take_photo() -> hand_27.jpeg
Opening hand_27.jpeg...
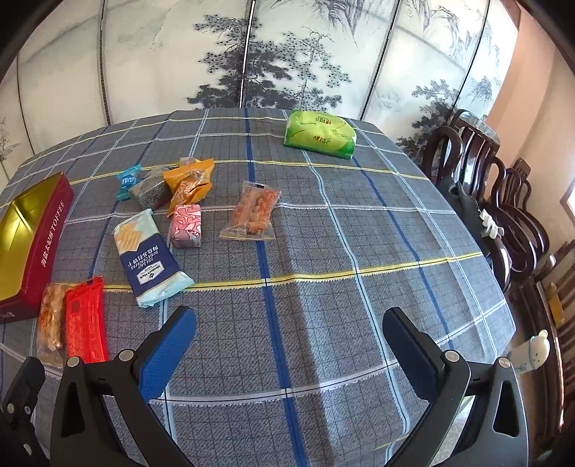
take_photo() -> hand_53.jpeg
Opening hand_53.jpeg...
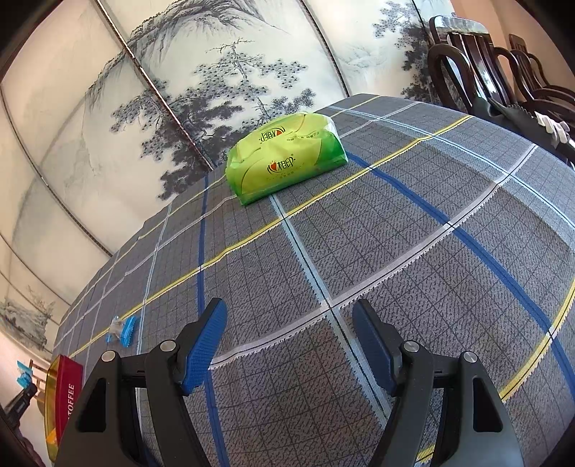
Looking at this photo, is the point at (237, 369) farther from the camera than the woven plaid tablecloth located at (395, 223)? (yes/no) no
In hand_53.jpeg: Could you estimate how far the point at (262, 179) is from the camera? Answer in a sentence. From the lens, the point at (262, 179) is about 235 mm away.
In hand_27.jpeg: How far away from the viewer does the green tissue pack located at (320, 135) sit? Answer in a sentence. The picture puts the green tissue pack located at (320, 135) at a depth of 373 mm.
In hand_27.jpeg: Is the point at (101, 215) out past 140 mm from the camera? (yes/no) yes
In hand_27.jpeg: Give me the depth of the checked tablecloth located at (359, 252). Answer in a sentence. Relative to the camera, the checked tablecloth located at (359, 252) sits at a depth of 264 mm.
